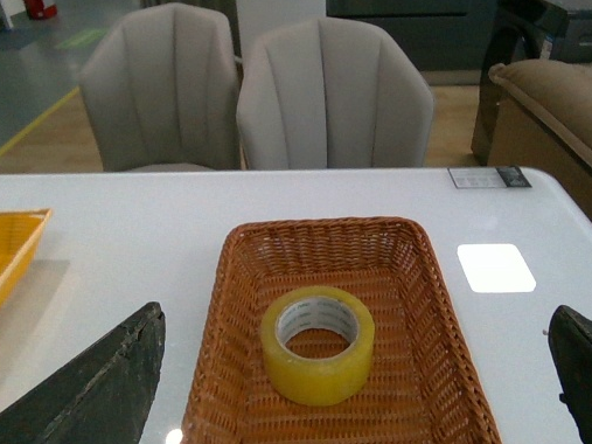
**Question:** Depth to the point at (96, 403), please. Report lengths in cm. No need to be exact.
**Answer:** Approx. 8 centimetres.

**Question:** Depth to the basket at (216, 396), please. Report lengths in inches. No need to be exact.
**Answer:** Approx. 16 inches.

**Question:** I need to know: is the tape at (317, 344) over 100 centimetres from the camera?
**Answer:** No.

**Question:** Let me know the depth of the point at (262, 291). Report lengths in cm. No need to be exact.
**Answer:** Approx. 56 centimetres.

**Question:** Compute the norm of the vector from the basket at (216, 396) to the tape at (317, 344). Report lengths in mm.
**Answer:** Approx. 127 millimetres.

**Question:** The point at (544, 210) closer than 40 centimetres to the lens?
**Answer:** No.

